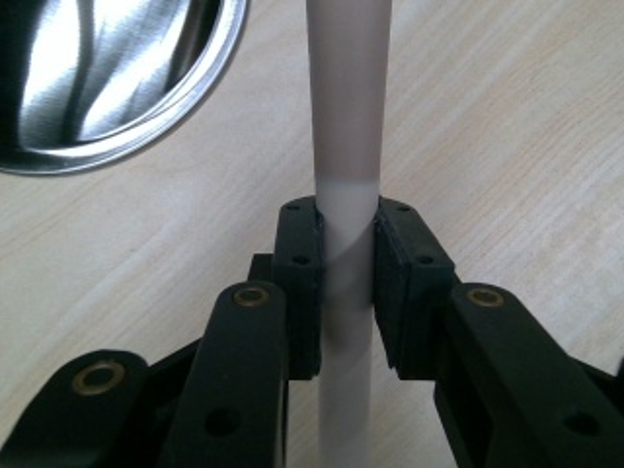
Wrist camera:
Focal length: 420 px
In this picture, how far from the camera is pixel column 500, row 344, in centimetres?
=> Approx. 6.2 cm
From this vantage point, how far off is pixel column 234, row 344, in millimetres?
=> Approx. 63 mm
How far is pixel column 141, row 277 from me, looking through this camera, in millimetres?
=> Approx. 151 mm
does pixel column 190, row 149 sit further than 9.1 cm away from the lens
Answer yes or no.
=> Yes
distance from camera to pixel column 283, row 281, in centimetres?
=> Approx. 7.9 cm
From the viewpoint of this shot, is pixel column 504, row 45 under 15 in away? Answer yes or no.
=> Yes
